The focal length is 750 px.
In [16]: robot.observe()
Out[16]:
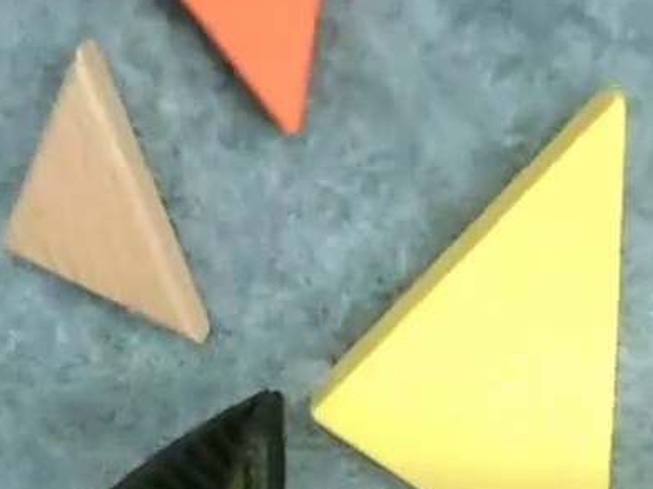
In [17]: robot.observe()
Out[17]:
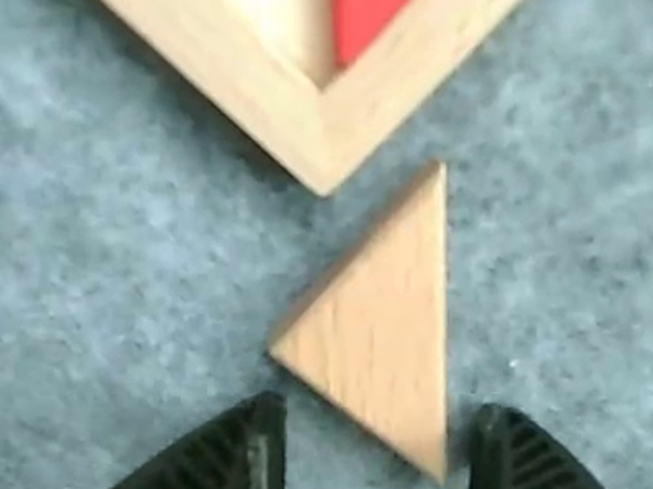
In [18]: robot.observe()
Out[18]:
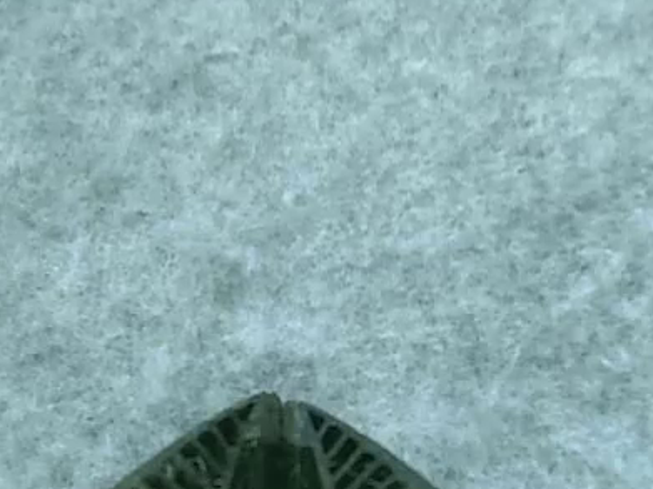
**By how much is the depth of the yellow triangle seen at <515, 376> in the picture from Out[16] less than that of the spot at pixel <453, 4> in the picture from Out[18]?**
0.036 metres.

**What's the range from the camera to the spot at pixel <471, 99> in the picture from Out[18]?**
0.148 metres.

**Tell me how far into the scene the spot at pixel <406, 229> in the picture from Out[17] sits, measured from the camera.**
0.100 metres.

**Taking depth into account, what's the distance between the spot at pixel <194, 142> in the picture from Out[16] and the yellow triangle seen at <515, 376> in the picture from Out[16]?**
0.062 metres.

